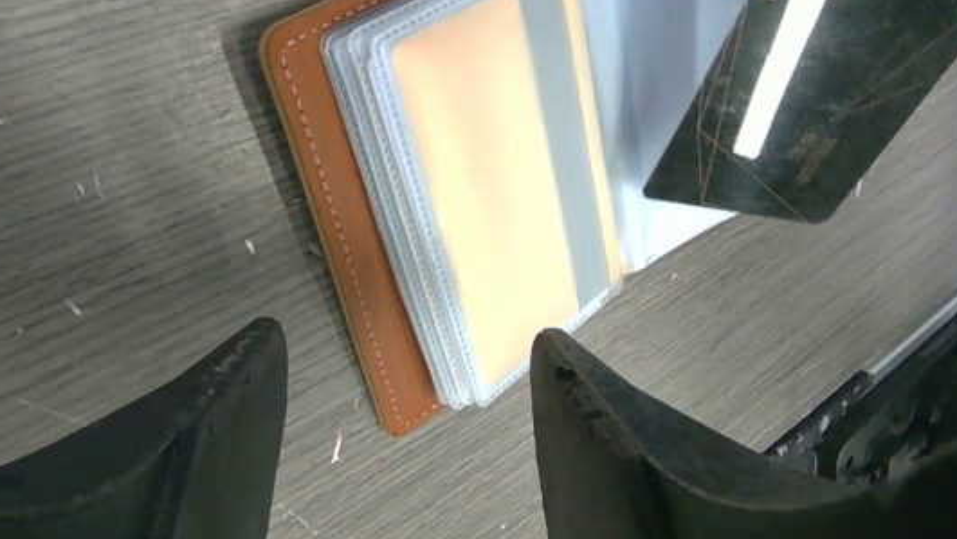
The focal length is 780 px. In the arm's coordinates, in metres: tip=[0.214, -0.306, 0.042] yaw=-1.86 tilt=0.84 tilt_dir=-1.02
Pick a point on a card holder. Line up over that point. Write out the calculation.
Card holder: at (415, 298)
Spot straight below the gripper: (346, 305)
Offset right in the picture ≈ 0.014 m
Offset up in the picture ≈ 0.000 m
Picture right, in the arm's axes = (cos(yaw), sin(yaw)) = (cos(-1.86), sin(-1.86)) = (-0.285, -0.958)
Picture up, in the arm's axes = (-sin(yaw), cos(yaw)) = (0.958, -0.285)
Move = offset right × picture right + offset up × picture up = 0.014 × (-0.285, -0.958) + 0.000 × (0.958, -0.285) = (-0.004, -0.013) m
Target = tip + move = (0.214, -0.306) + (-0.004, -0.013) = (0.210, -0.319) m
Length of the move = √((-0.004)² + (-0.013)²) = 0.014 m
Already lined up (within 0.02 m)? 0.014 < 0.02, so yes
